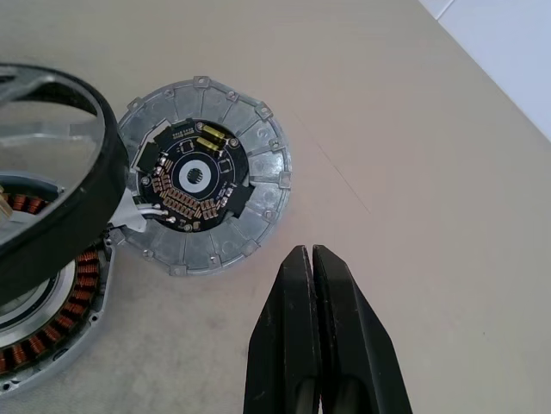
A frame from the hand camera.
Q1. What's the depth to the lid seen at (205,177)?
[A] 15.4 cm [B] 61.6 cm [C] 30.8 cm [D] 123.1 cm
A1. A

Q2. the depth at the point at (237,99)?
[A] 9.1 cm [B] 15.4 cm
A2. B

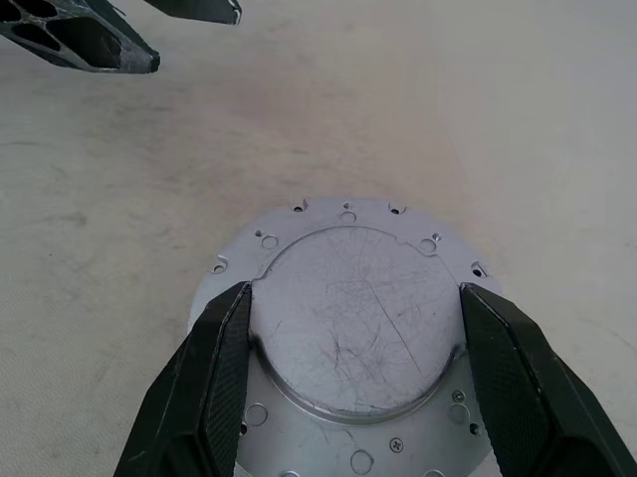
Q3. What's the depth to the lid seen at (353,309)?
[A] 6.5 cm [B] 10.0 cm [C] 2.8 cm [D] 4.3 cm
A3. B

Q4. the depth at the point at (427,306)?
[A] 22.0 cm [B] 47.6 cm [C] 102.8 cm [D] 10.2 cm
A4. D

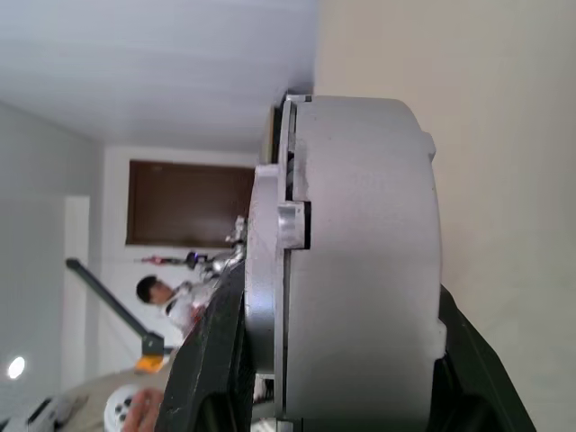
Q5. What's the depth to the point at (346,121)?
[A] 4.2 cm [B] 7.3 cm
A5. B

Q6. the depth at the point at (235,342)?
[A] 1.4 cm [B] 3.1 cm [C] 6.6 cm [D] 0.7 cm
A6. C

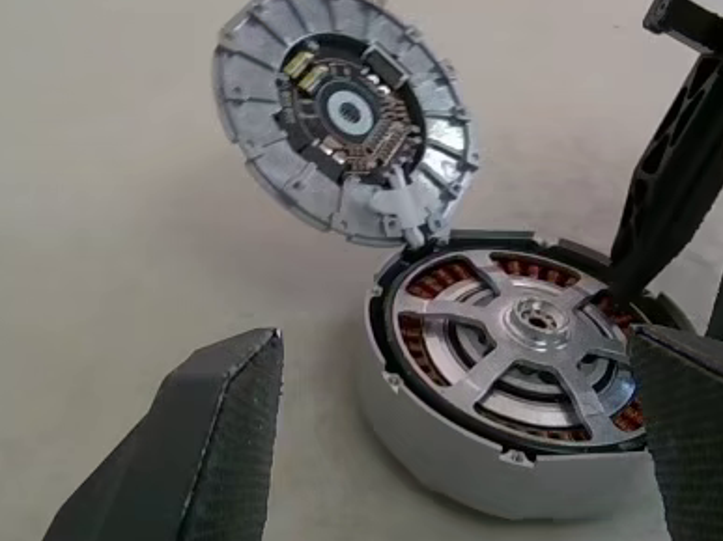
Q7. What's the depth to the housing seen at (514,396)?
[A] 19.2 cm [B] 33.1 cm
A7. A

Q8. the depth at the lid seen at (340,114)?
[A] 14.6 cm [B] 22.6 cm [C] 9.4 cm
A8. B

